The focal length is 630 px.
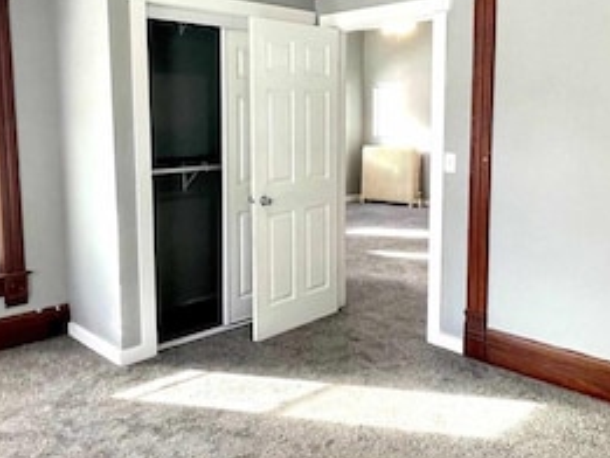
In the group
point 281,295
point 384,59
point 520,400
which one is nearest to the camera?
point 520,400

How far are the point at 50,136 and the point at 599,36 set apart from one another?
2976mm

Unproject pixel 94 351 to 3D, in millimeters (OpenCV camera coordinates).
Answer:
(-1208, 688, 3628)

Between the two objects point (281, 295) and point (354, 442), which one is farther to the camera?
point (281, 295)

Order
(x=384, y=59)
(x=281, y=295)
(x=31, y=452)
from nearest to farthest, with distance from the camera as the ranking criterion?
(x=31, y=452)
(x=281, y=295)
(x=384, y=59)

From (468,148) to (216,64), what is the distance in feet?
6.49

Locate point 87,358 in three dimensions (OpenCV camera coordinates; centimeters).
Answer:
(-122, 71, 355)

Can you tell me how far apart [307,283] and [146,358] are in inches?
45.2

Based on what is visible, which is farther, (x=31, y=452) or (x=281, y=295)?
(x=281, y=295)

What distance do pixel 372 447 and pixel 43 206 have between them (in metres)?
2.34

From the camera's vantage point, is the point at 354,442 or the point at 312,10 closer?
the point at 354,442

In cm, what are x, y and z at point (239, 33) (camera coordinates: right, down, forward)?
(-41, -121, 383)

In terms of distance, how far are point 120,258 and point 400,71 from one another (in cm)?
658

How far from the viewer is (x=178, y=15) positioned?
3.47 metres

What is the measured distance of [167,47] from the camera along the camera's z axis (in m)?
4.15

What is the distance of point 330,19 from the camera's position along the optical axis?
4.02 m

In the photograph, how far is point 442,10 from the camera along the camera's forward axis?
3.43 meters

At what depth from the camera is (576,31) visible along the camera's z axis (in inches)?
117

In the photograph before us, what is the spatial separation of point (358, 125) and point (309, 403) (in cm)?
687

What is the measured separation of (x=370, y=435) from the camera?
2779mm

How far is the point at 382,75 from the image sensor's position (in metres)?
9.24

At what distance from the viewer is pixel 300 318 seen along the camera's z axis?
13.5 feet

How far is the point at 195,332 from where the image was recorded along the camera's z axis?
13.0 feet
